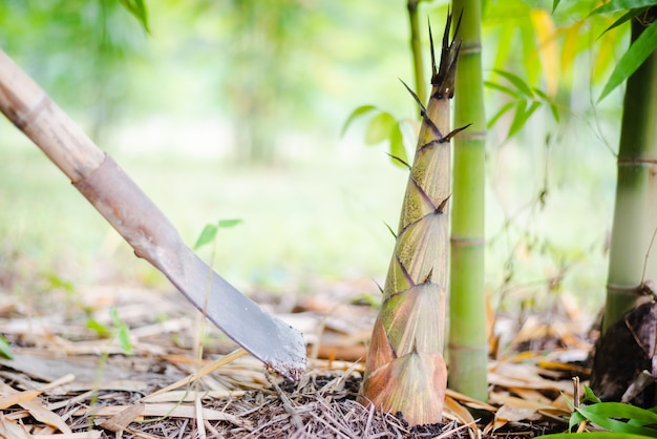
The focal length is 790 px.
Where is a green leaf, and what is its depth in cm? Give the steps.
Pixel: (121, 332)
Edges: (112, 307), (129, 354)
Size in pixels = sqrt((129 - 112)^2 + (354 - 307)^2) = 50 px
Physical size: about 5.3 cm
Distance = focal length * physical size / size in pixels = 790 * 5.3 / 50 = 83.7 cm
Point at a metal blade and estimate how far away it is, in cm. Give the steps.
Pixel: (191, 272)
Edges: (88, 175), (302, 373)
Size in pixels = sqrt((302 - 88)^2 + (373 - 175)^2) = 292 px
Physical size: about 26.3 cm
Distance = focal length * physical size / size in pixels = 790 * 26.3 / 292 = 71.2 cm
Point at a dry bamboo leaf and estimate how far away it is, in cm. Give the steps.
Pixel: (168, 412)
Edges: (78, 410), (250, 422)
Size in pixels = sqrt((250 - 78)^2 + (422 - 410)^2) = 172 px
Physical size: about 16.7 cm
Distance = focal length * physical size / size in pixels = 790 * 16.7 / 172 = 76.7 cm
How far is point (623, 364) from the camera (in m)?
0.822
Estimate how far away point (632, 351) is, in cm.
81.7
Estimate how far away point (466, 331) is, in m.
0.804
